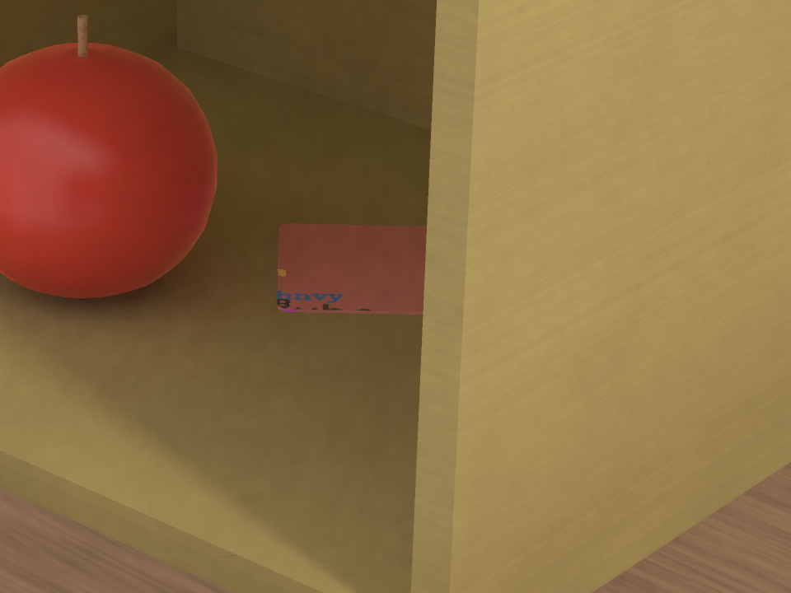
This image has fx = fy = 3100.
What depth would a depth sensor at the camera report for point (278, 456) in mm? A rough figure will do. Tell me briefly. Roughly 709 mm.
What depth would a depth sensor at the camera report for point (615, 329) in mm? A rough figure will do. Tell me briefly. Roughly 652 mm.
What depth would a depth sensor at the camera report for point (675, 70) in mm? A rough figure will do. Tell me briefly. Roughly 640 mm.
What depth would a depth sensor at the camera report for point (568, 581) in mm? A rough figure will do. Tell me briefly. Roughly 668 mm.
